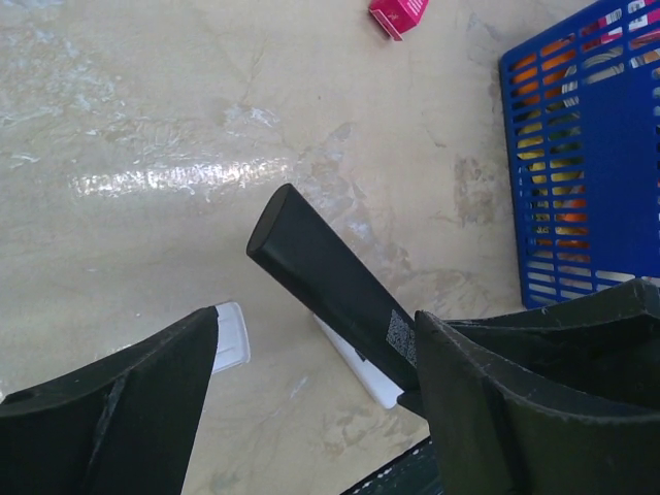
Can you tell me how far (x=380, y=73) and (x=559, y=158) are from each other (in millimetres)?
227

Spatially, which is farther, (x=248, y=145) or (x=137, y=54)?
(x=248, y=145)

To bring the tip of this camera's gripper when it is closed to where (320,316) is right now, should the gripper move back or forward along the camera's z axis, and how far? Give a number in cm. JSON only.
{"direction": "forward", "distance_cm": 3.5}

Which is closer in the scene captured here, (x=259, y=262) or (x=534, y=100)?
(x=259, y=262)

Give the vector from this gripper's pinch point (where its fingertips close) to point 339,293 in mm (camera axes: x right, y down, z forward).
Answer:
(10, -5, 34)

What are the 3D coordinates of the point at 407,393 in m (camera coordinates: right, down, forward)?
(0.040, 0.080, 0.224)

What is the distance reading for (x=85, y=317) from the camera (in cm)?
25.3

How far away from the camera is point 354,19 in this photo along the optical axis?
0.367m

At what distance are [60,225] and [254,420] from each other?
19.9cm

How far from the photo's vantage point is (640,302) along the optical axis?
18.2cm

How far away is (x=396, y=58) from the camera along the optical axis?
1.303 ft

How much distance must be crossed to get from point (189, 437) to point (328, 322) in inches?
3.21

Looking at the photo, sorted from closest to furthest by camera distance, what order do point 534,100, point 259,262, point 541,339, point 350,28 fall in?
point 259,262, point 541,339, point 350,28, point 534,100

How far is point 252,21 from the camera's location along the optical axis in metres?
0.311

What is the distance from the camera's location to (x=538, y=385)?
81 mm

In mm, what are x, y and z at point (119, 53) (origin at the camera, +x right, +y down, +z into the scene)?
(-142, -129, 260)

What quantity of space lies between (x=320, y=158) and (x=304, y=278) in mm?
204

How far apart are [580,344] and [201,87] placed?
0.962 ft

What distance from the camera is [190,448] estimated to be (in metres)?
0.119

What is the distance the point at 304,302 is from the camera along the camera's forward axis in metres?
0.177

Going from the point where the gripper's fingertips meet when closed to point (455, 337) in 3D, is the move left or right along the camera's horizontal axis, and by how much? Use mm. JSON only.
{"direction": "right", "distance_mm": 41}

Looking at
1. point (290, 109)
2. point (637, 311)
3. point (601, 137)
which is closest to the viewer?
point (637, 311)

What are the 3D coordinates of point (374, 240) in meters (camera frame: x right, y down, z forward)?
(0.037, -0.010, 0.388)

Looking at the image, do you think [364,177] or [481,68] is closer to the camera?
[364,177]

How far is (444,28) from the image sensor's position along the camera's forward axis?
436mm

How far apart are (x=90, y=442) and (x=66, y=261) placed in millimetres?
219

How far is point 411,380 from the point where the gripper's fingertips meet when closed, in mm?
98
